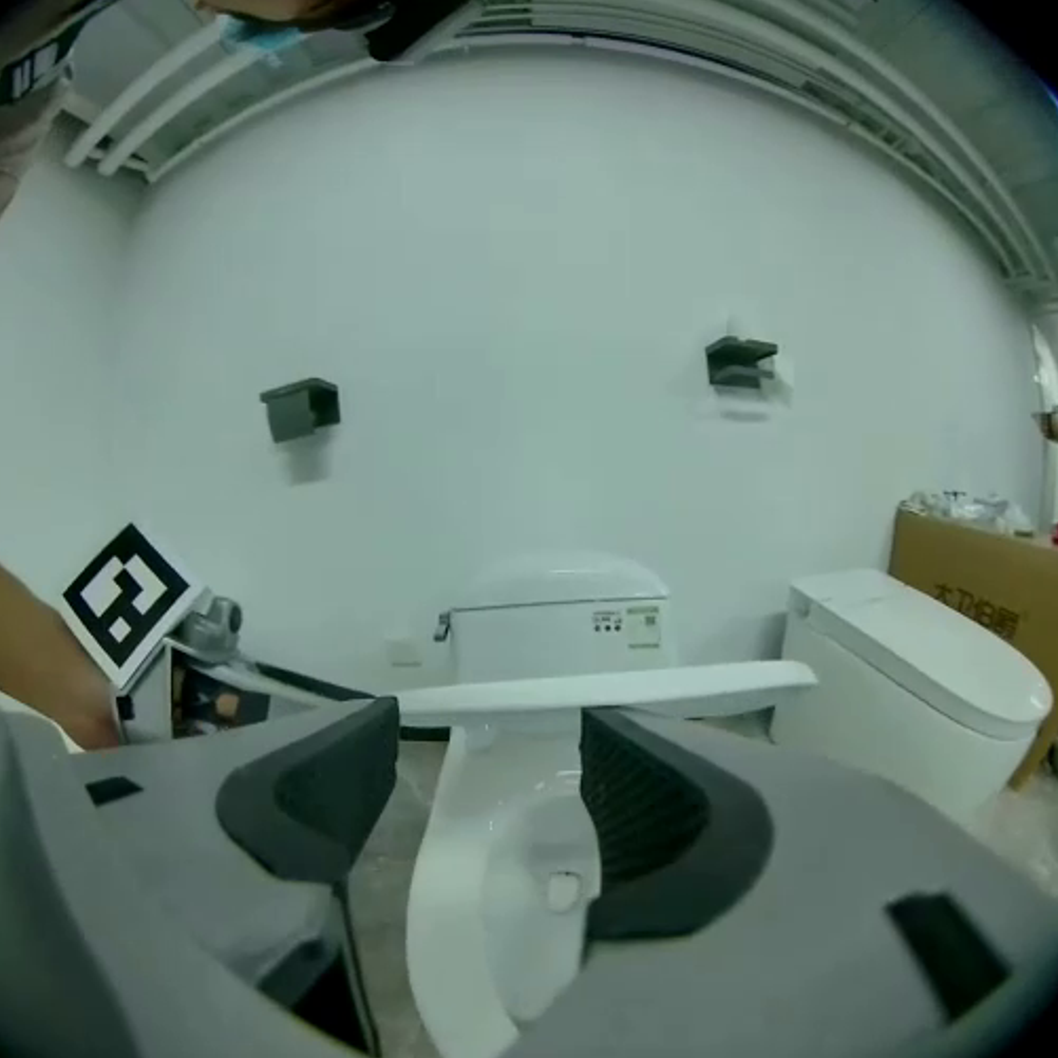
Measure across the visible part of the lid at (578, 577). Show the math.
Real size ≈ 29.9 cm
Opposite edges: (474, 584), (653, 573)
Size in pixels = sqrt((653 - 474)^2 + (584 - 573)^2) = 179 px
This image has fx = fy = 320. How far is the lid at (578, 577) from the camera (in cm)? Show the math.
Distance = focal length * real size / size in pixels = 320 * 29.9 / 179 = 53.5 cm
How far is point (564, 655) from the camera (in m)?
0.500
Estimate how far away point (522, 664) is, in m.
0.510
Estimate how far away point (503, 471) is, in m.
0.769
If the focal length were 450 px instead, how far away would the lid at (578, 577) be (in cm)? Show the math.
Distance = focal length * real size / size in pixels = 450 * 29.9 / 179 = 75.2 cm
